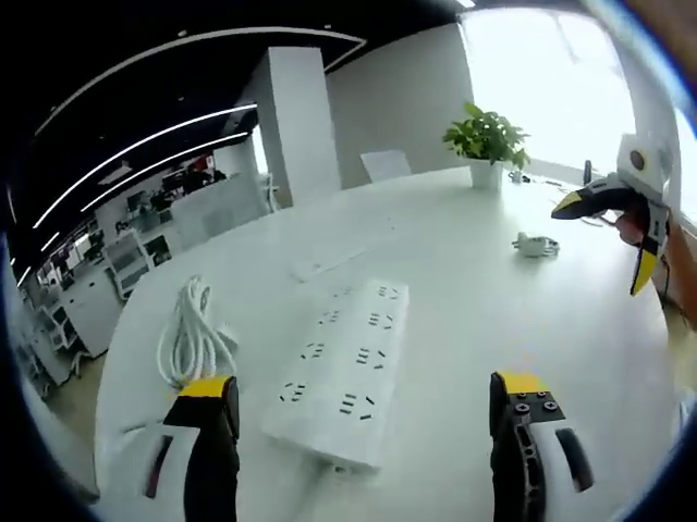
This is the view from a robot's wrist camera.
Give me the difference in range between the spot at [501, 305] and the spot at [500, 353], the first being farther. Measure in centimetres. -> 5.6
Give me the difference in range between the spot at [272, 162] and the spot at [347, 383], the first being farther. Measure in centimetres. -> 229.3
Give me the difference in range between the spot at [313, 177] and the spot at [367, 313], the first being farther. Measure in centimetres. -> 229.0
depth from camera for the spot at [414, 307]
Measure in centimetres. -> 26.3
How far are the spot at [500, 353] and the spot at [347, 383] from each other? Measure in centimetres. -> 14.5
